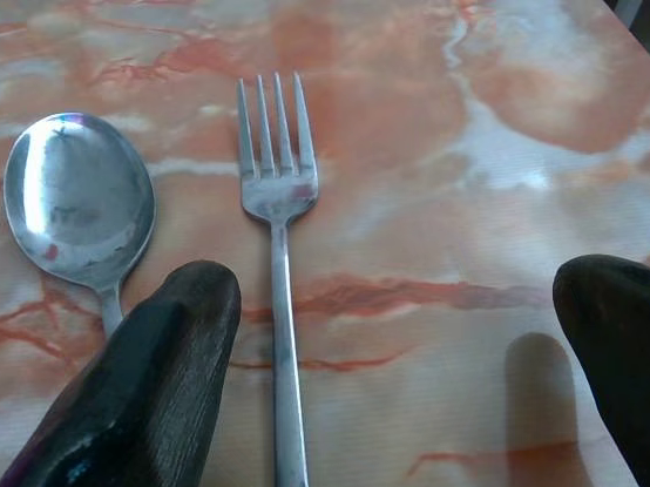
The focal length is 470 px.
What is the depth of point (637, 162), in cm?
13.9
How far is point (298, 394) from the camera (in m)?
0.105
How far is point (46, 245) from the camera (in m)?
0.132
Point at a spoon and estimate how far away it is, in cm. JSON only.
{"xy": [80, 204], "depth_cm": 13.5}
